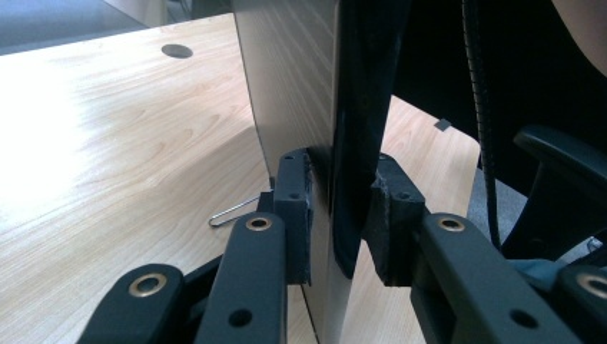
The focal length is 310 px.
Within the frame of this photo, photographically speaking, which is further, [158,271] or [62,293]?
[62,293]

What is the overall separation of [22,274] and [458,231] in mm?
295

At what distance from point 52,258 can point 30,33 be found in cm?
185.8

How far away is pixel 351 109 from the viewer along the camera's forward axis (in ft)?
0.243

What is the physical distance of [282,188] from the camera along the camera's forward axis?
0.086 metres

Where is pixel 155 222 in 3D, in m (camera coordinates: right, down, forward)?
(-0.135, 0.047, 0.285)

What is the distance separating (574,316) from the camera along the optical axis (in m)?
0.057

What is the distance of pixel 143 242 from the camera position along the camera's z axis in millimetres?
269

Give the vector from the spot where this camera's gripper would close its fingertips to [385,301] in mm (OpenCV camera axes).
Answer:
(69, 117, 180)

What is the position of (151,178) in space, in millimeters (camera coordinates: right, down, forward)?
(-156, 7, 319)

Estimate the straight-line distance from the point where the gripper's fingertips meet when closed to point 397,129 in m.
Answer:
0.453

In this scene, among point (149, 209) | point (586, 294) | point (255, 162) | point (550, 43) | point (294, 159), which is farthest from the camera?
point (550, 43)

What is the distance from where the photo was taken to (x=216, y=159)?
36.4cm

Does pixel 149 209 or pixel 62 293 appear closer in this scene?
pixel 62 293

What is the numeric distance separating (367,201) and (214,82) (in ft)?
1.453

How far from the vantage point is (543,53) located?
0.726 metres

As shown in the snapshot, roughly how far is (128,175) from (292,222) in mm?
292

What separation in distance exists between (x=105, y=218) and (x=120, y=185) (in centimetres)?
4.0

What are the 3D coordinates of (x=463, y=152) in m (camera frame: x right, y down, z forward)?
(0.281, -0.033, 0.540)

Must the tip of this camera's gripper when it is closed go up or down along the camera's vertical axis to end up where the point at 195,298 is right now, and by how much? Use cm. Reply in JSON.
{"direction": "down", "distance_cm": 2.2}

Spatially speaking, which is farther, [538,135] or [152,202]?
[538,135]

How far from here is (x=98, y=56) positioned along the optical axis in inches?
17.54

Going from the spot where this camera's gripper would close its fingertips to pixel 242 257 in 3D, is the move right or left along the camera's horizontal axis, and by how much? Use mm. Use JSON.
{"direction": "left", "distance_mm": 23}

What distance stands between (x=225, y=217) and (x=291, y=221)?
244mm

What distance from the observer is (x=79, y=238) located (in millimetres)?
256

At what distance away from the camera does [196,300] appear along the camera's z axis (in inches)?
2.71

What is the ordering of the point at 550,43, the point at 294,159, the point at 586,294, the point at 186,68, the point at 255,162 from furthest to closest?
the point at 550,43 > the point at 186,68 > the point at 255,162 > the point at 294,159 > the point at 586,294
